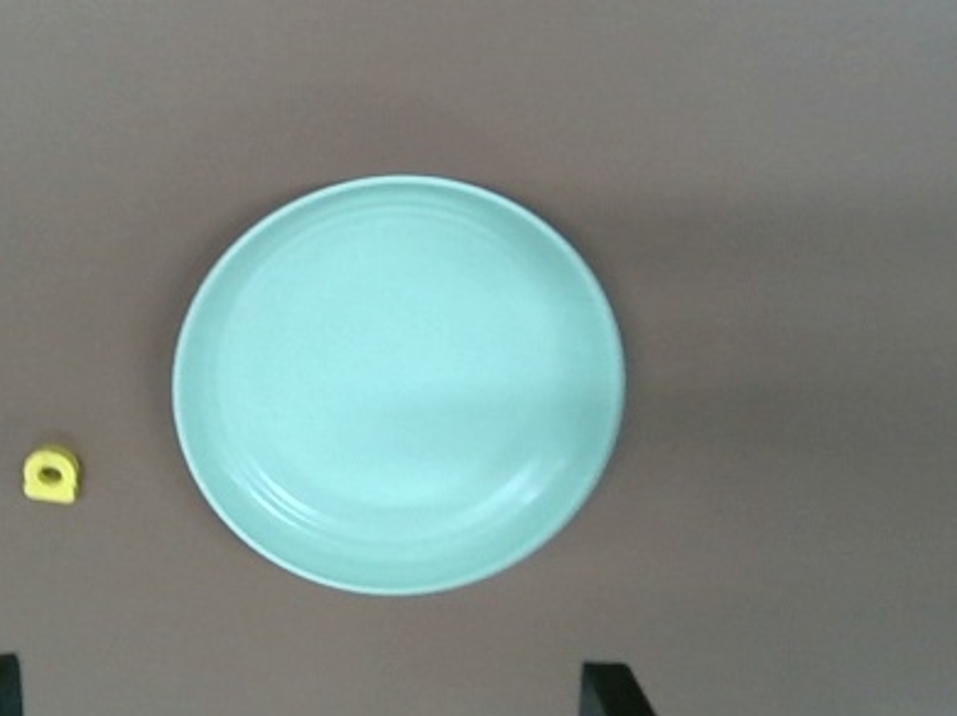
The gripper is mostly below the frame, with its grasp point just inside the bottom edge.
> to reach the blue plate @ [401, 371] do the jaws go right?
Yes
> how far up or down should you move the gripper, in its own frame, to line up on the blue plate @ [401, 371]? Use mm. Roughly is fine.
12 millimeters up
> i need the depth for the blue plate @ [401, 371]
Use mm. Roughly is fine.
439 millimeters
